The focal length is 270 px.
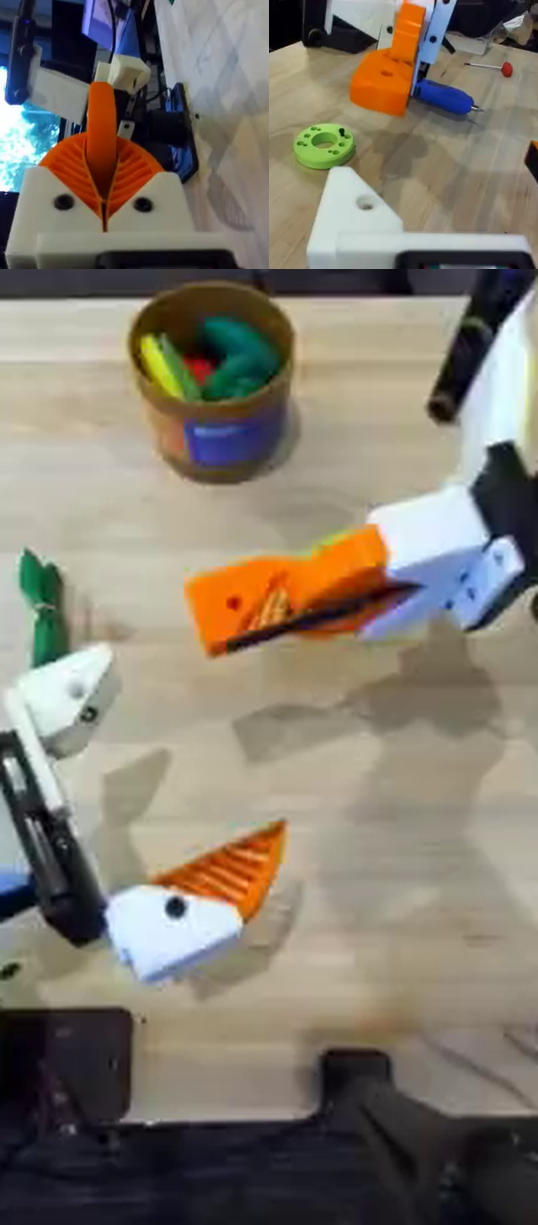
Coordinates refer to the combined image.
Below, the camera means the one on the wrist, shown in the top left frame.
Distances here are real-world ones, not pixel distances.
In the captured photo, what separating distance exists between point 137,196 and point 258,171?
0.245 m

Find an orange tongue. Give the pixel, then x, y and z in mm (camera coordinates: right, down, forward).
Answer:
(100, 134), at (-19, 0, 150)

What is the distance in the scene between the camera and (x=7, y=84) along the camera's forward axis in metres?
0.372

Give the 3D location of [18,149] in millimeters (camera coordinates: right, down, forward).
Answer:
(-1160, 148, 2632)

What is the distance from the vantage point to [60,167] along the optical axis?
139 millimetres

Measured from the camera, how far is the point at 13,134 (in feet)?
8.822

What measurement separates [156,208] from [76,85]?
0.277 meters

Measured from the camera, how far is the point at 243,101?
14.58 inches

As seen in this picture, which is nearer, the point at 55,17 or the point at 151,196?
the point at 151,196

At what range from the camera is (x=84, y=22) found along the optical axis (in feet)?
3.936

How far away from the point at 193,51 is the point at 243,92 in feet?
0.653

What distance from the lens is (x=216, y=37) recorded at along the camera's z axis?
1.521ft

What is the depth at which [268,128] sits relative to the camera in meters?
0.322

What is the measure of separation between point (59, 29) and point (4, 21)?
5.537ft

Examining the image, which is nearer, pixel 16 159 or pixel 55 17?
pixel 55 17

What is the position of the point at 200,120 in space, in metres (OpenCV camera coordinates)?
(0.109, -0.023, 0.476)

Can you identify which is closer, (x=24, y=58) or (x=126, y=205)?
(x=126, y=205)

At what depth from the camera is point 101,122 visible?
0.153m
